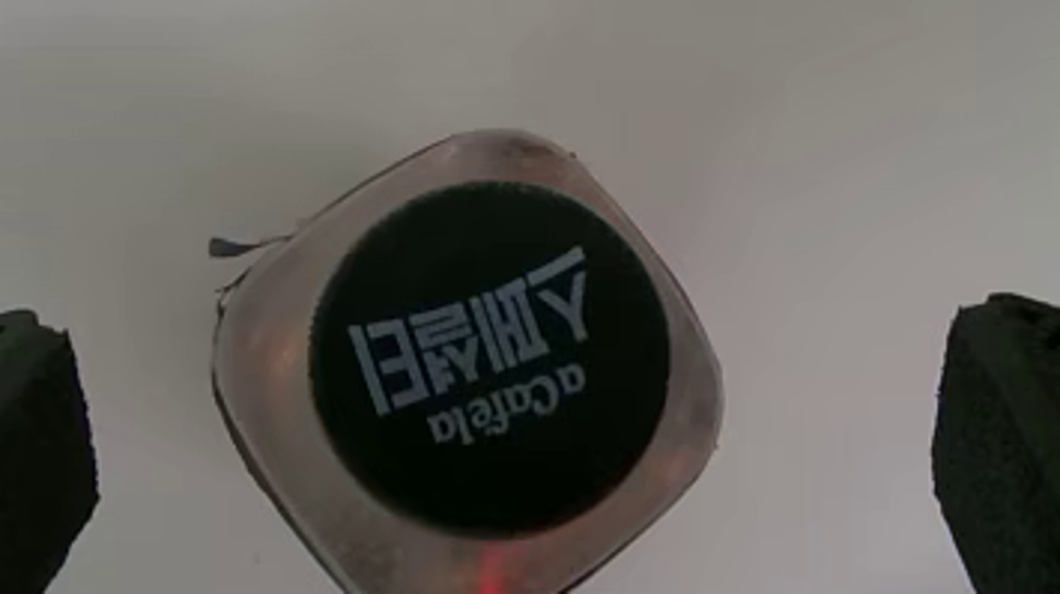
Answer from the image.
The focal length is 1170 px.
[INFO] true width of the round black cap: 3.6 centimetres.
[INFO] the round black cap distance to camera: 12.1 centimetres.
